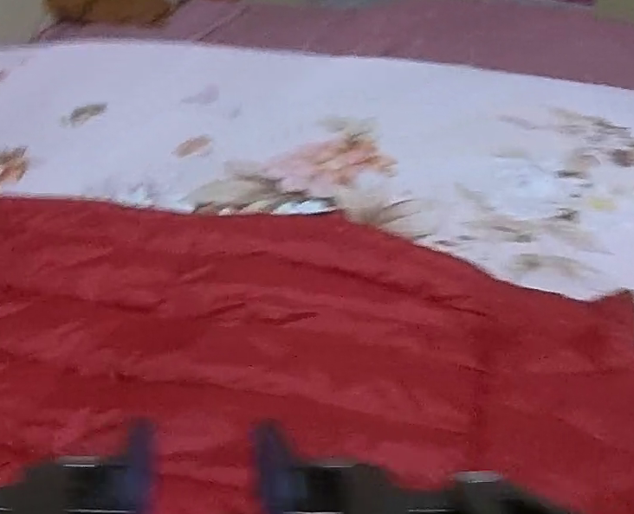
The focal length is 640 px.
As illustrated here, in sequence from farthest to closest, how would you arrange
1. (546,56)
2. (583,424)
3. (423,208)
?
(546,56), (423,208), (583,424)

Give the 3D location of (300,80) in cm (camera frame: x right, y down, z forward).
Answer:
(-1.4, -18.4, 65.5)

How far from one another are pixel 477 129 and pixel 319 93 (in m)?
0.162

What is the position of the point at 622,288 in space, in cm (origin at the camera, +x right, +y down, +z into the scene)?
(18.2, 1.7, 35.1)

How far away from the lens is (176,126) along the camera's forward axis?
56.4cm

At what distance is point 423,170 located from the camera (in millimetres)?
489

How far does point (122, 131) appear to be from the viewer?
0.563 metres

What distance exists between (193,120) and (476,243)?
29.5cm

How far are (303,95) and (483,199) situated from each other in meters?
0.242

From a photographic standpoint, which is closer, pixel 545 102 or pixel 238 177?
pixel 238 177

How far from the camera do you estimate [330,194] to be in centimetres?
45.7

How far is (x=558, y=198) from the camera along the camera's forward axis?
1.512ft

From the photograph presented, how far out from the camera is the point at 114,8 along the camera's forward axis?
178.4cm

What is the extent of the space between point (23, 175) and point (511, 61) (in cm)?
129.3

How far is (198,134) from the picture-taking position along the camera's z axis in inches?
21.62

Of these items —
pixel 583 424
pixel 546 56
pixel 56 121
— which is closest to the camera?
pixel 583 424

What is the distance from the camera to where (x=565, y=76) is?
1421 millimetres

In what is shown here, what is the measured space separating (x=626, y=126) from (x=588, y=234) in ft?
0.761

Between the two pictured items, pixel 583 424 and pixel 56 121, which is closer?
pixel 583 424

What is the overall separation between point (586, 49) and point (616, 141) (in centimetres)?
122.4

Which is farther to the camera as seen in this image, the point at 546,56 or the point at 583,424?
the point at 546,56

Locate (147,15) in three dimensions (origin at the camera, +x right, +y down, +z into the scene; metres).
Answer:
(-0.488, -0.735, 1.799)

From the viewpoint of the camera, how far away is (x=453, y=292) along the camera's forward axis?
0.331m
